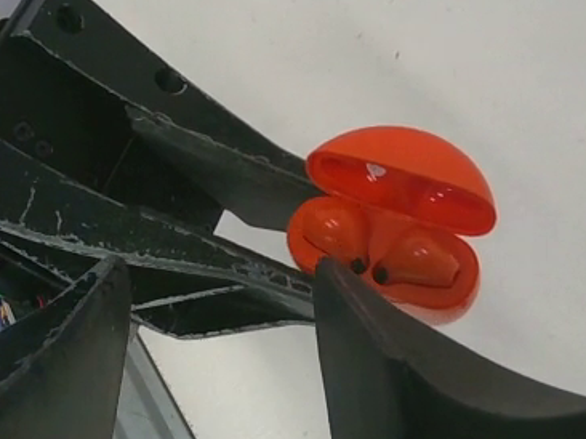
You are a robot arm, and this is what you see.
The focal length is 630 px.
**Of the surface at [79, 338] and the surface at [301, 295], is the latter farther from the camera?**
yes

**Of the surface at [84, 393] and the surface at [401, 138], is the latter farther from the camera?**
yes

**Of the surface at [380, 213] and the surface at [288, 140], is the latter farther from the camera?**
yes

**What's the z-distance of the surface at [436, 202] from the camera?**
15.3 centimeters

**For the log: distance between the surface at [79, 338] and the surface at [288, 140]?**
37.5 centimeters

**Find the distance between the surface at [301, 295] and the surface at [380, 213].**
3.1 centimeters

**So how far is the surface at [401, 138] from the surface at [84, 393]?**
9.3 centimeters

